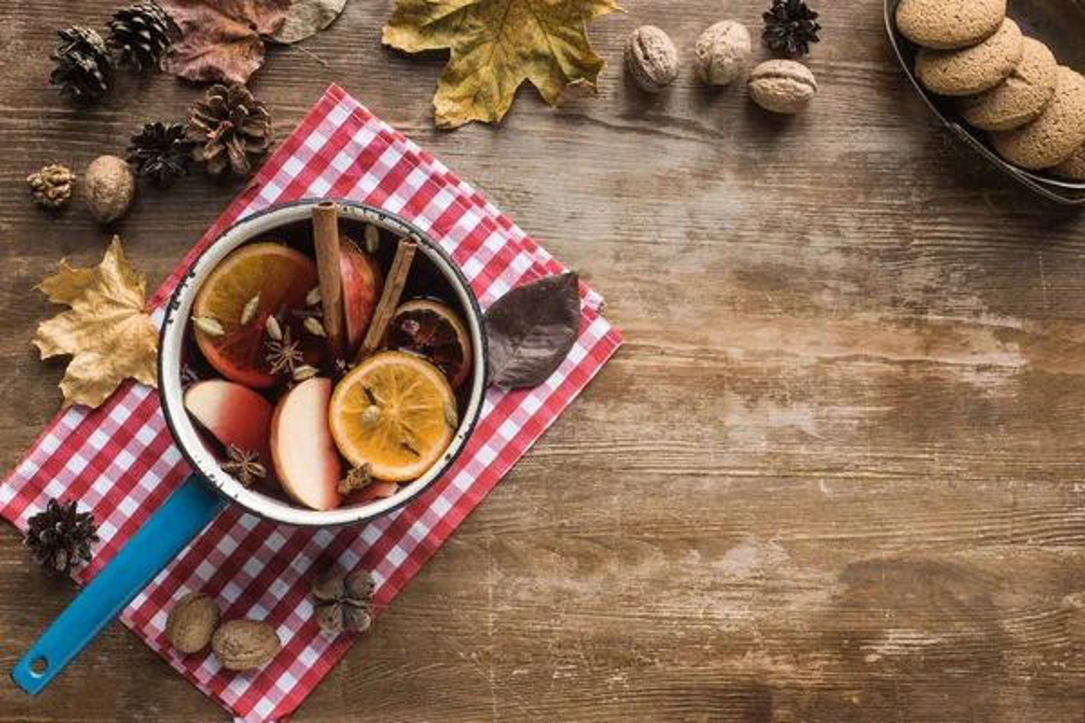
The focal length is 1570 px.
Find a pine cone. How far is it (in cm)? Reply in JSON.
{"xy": [228, 129], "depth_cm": 95.2}
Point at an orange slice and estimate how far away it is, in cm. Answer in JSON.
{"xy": [275, 299], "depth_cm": 86.3}
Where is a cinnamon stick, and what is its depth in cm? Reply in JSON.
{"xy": [330, 279], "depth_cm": 83.9}
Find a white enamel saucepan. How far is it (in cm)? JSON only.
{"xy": [207, 463], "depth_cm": 82.8}
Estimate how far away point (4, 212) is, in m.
0.968
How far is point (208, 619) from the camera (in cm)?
95.0
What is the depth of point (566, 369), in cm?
98.0
